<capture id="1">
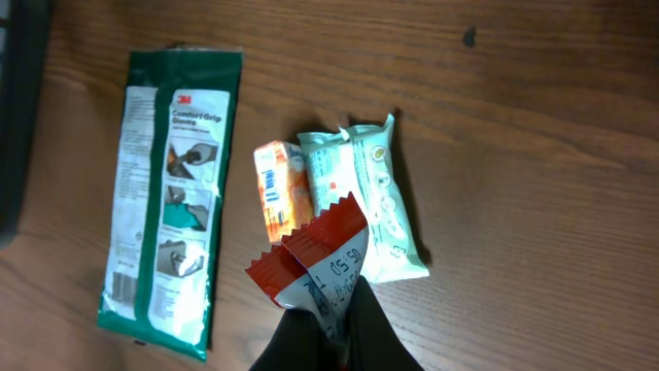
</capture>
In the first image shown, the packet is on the left.
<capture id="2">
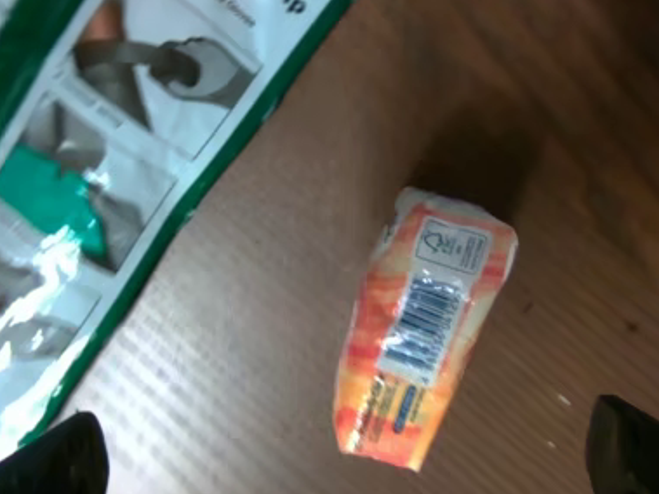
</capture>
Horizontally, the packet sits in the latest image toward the right.
